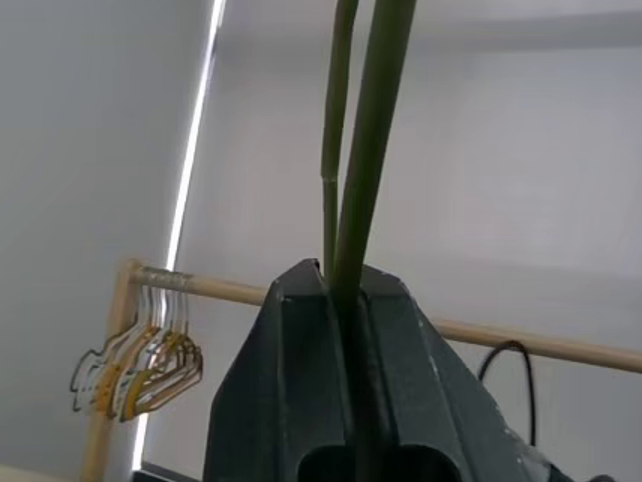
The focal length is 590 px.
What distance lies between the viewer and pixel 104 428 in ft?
2.676

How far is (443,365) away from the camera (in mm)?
71

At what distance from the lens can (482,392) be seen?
70 mm

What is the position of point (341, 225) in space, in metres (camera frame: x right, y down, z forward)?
(0.002, -0.002, 0.078)

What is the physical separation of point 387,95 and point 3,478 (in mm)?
898

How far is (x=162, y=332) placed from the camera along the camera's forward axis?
83.9cm

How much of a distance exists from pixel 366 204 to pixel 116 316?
33.59 inches

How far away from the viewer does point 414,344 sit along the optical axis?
0.071 metres

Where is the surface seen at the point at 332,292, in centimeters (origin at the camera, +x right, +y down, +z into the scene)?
(0.1, 0.7, 7.9)

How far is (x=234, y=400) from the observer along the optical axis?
0.067 metres

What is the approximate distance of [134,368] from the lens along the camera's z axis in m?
0.771

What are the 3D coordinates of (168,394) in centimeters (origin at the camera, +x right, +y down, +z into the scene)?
(-22.2, 22.3, 84.1)

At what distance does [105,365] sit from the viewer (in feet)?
2.515

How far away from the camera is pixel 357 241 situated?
0.253 ft
